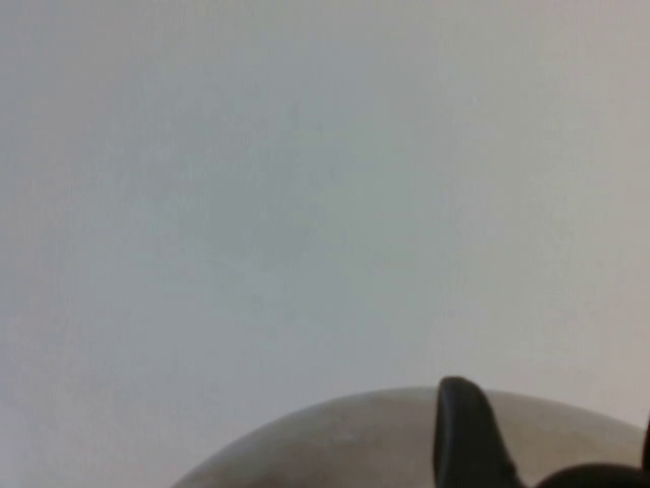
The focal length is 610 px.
(1) Is it point (448,473) or point (645,412) that's closer to the camera?
Solution: Point (448,473).
(2) Is it point (458,426) or point (647,189) that's closer to the camera?
Solution: Point (458,426).
(3) Depth of point (484,465) from the viewer, in centimeters?
Solution: 8.5 cm.
